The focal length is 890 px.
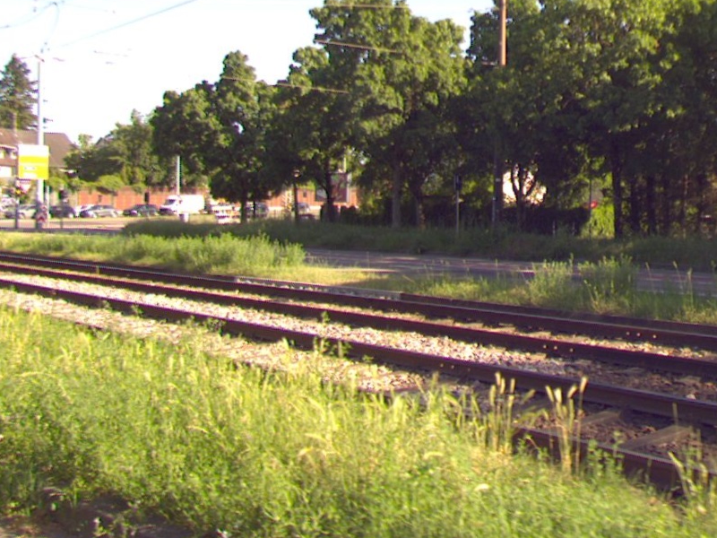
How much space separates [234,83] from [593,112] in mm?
37202

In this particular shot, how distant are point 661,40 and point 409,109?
14514 mm

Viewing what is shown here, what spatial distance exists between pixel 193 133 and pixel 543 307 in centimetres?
5145

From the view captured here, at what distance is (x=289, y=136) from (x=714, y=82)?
27.6 metres

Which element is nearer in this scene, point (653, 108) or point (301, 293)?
point (301, 293)

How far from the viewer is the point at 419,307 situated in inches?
597

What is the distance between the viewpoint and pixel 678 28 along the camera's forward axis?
30555 millimetres

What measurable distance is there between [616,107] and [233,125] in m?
36.4

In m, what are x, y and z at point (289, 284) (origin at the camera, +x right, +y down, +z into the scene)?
(-1.37, 0.29, 19.14)

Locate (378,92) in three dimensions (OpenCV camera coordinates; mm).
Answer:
(933, -7939, 41583)

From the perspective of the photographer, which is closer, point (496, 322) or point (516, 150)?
point (496, 322)

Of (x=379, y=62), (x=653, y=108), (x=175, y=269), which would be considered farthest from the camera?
(x=379, y=62)

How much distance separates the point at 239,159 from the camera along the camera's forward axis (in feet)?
197

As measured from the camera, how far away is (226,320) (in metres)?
14.0

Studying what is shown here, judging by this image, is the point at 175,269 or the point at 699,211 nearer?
the point at 175,269

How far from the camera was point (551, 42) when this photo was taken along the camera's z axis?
1181 inches

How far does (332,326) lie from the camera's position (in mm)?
13144

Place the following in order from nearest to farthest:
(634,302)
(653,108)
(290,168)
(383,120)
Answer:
(634,302), (653,108), (383,120), (290,168)

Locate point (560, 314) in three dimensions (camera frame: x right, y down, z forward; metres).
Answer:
(2.88, 0.65, 12.64)

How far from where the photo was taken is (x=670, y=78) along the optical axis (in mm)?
29388

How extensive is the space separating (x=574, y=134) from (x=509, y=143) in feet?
13.5

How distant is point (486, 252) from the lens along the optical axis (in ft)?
110

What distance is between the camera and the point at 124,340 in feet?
37.4
